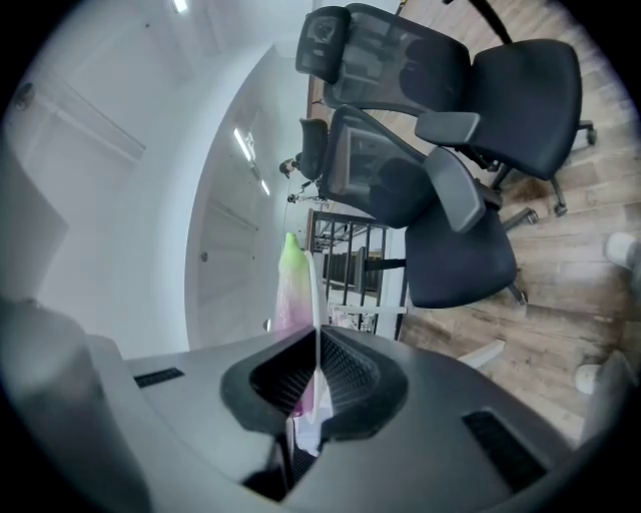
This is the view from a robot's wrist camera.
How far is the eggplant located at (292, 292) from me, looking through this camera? approx. 12.1 cm
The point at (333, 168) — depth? approx. 69.5 cm
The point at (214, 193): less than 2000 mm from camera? no
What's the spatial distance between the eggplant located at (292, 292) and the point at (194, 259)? approx. 170.4 cm
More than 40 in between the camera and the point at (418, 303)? no
